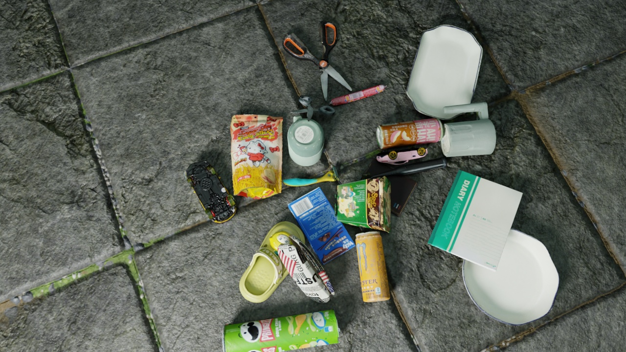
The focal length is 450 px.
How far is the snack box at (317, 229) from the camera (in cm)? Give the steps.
Opposite edges: (303, 195), (339, 255)
Actual size: about 15.8 cm
Size in pixels = sqrt((339 - 303)^2 + (255 - 195)^2) = 70 px
Depth = focal length * actual size / size in pixels = 450 * 15.8 / 70 = 101.6 cm
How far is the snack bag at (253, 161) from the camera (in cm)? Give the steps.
Opposite edges: (256, 114), (256, 199)
Actual size: about 19.7 cm
Size in pixels = 199 - 114 = 85 px
Depth = focal length * actual size / size in pixels = 450 * 19.7 / 85 = 104.3 cm
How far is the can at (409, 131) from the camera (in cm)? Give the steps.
Opposite edges: (376, 137), (442, 129)
Actual size: about 15.6 cm
Size in pixels = sqrt((442 - 376)^2 + (137 - 129)^2) = 66 px
Depth = focal length * actual size / size in pixels = 450 * 15.6 / 66 = 106.4 cm
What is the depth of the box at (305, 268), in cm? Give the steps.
Opposite edges: (281, 236), (328, 302)
Actual size: about 16.8 cm
Size in pixels = sqrt((328 - 281)^2 + (302 - 236)^2) = 81 px
Depth = focal length * actual size / size in pixels = 450 * 16.8 / 81 = 93.3 cm
